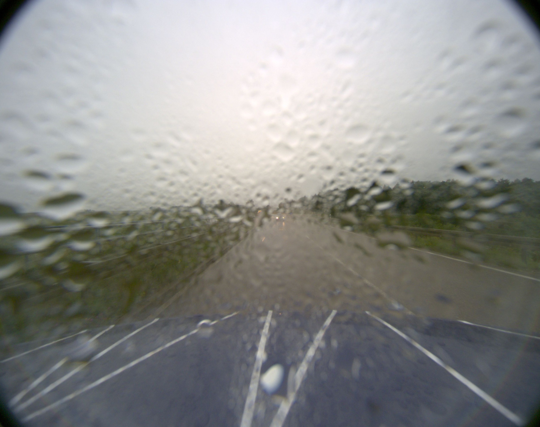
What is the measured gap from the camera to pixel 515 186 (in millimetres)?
77438

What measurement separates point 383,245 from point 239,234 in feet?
29.6

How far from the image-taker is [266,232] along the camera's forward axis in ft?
57.7

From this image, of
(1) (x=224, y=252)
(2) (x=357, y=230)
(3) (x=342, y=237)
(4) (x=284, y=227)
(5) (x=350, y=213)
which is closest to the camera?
(1) (x=224, y=252)

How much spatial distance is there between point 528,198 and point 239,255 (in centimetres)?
12007

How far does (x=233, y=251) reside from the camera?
8.55 meters

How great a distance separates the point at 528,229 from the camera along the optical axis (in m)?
10.0

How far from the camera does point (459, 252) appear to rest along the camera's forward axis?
6.59 meters

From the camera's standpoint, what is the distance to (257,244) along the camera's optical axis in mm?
10239

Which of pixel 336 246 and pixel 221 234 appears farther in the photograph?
pixel 221 234

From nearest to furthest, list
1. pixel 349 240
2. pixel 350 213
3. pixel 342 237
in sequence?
pixel 349 240 < pixel 342 237 < pixel 350 213

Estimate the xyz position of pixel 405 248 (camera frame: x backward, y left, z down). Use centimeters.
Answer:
(-846, -602, 145)

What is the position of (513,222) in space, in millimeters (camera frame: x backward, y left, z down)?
(-10596, -13515, 402)

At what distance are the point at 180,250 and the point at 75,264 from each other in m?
3.66

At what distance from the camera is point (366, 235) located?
1315 cm

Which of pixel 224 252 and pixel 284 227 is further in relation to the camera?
pixel 284 227

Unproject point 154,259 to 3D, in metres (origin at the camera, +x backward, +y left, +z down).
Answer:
(-4.52, 2.79, 1.05)

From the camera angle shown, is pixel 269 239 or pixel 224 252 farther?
pixel 269 239

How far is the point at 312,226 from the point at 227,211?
52306 millimetres

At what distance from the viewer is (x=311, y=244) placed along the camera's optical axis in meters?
10.0

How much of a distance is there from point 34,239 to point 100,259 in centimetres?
10284

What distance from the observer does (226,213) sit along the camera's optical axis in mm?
71030

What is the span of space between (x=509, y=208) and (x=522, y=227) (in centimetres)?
11063
